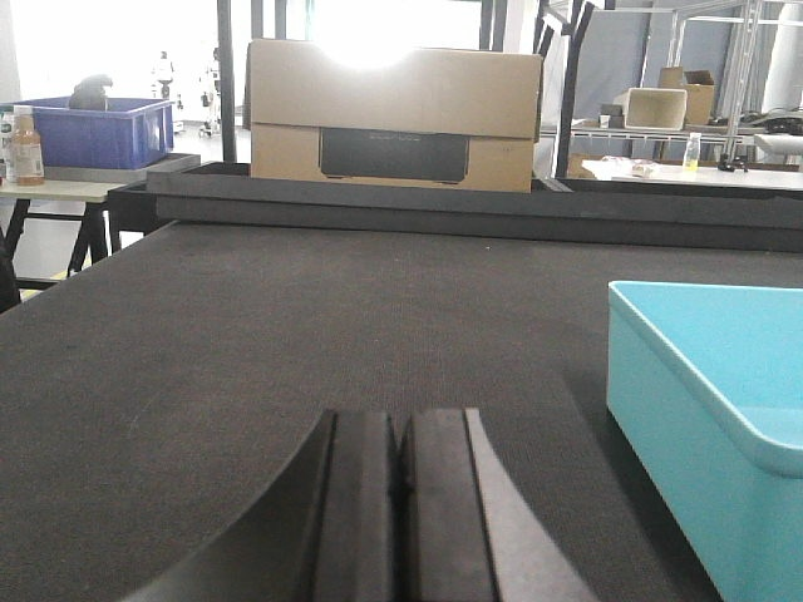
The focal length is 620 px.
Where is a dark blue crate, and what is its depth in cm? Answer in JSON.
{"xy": [94, 132], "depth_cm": 139.0}
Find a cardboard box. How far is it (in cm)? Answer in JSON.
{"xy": [395, 113], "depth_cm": 96.7}
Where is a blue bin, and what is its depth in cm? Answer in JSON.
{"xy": [715, 415], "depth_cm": 29.9}
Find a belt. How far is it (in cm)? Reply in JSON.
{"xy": [252, 340], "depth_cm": 57.2}
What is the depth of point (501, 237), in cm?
101.4
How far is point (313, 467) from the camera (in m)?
0.090
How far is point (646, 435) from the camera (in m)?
0.402
